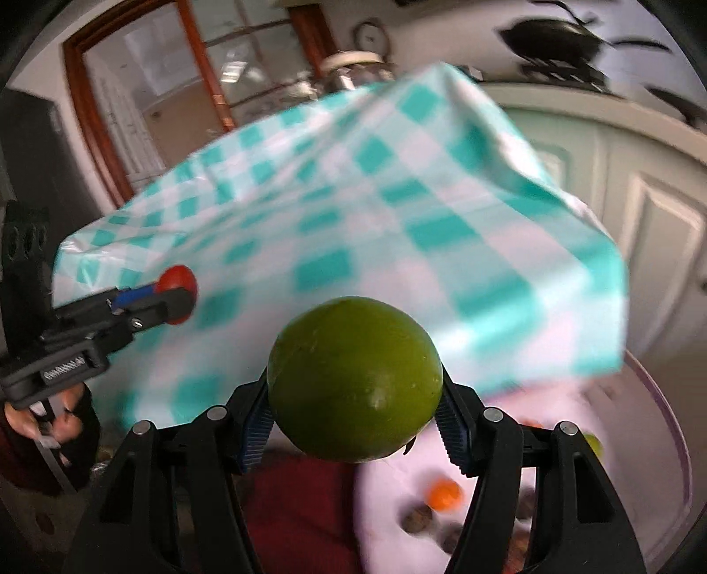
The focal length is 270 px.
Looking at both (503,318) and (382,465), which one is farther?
(503,318)

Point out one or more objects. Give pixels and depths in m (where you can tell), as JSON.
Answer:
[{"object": "round green fruit", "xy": [356, 380], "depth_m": 0.075}, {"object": "tomato", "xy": [177, 278], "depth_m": 0.144}, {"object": "pale round tray", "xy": [619, 442]}]

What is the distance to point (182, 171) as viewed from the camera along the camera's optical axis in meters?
0.556

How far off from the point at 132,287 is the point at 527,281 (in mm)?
662

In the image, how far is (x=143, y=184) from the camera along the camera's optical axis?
1.539m

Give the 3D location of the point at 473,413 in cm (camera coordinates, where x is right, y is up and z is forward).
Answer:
(3.9, -4.0, 7.8)

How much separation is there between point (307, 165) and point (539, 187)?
0.417 m

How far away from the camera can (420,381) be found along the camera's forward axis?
0.263 ft

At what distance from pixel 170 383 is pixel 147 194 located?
25.73 inches

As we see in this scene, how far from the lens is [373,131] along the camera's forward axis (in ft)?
1.234

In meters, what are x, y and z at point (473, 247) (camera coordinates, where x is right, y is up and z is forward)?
(0.095, 0.037, 0.203)

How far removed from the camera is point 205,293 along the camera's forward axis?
285 mm

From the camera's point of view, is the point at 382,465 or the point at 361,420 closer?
the point at 361,420

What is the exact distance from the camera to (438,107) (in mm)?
301

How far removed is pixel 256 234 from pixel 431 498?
37.0 centimetres

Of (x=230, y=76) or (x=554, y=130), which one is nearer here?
(x=554, y=130)

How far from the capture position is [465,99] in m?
0.265

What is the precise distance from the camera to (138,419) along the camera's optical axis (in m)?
0.165
